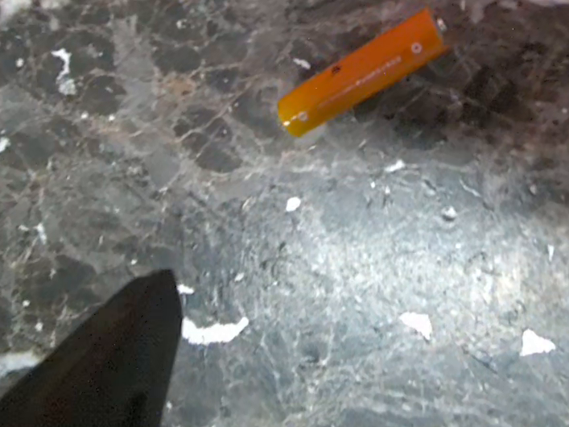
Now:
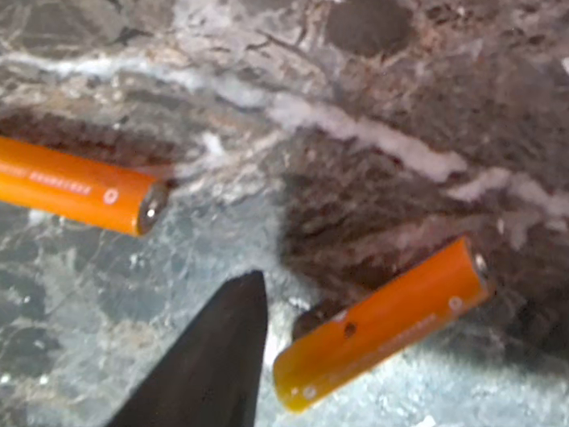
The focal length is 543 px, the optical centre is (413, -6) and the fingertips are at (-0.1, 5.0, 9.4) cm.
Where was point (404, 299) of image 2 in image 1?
[377, 47]
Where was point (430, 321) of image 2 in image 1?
[397, 62]
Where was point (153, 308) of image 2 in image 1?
[192, 63]
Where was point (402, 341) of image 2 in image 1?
[375, 78]
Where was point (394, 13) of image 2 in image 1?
out of view
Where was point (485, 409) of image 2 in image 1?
[445, 155]
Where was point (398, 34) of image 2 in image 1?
out of view
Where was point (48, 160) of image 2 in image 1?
out of view
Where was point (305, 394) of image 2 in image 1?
[299, 119]
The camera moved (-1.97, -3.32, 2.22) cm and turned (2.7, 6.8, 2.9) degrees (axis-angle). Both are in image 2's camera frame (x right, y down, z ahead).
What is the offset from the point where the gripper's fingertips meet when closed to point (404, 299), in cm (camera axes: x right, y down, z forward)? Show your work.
Same point in image 1: (377, 47)
Lens distortion: small
With the camera's turn undone = (377, 47) rotated by (-2.7, -6.8, -2.9) degrees = (315, 77)
Parallax in y = 77 - 299 = -222 px
Pixels from centre = 77 - (-6) = 83 px
Depth = (focal length * move down - pixels from centre * move ahead) / parallax = (543 * (-3.32) - 83 * 2.22) / (-222) = (-1802.76 - 184.26) / (-222) = -1987.02 / (-222) = 9.0 cm
Right of the camera: about -0.2 cm
Down from the camera: about 4.7 cm
From the fingertips = (right, down, depth) - fingertips = (-0.2, 4.7, 9.0) - (-0.1, 5.0, 9.4) = (-0.1, -0.3, -0.4) cm
Between the fingers? yes
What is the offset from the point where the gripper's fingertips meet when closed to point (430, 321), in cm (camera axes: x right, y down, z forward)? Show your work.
Same point in image 1: (397, 62)
Lens distortion: small
With the camera's turn undone = (397, 62) rotated by (-2.7, -6.8, -2.9) degrees = (336, 91)
Parallax in y = 91 - 321 = -230 px
Pixels from centre = 91 - (-6) = 97 px
Depth = (focal length * move down - pixels from centre * move ahead) / parallax = (543 * (-3.32) - 97 * 2.22) / (-230) = (-1802.76 - 215.34) / (-230) = -2018.1 / (-230) = 8.8 cm
Right of the camera: about 0.3 cm
Down from the camera: about 4.9 cm
From the fingertips = (right, down, depth) - fingertips = (0.3, 4.9, 8.8) - (-0.1, 5.0, 9.4) = (0.4, -0.1, -0.6) cm
Between the fingers? yes
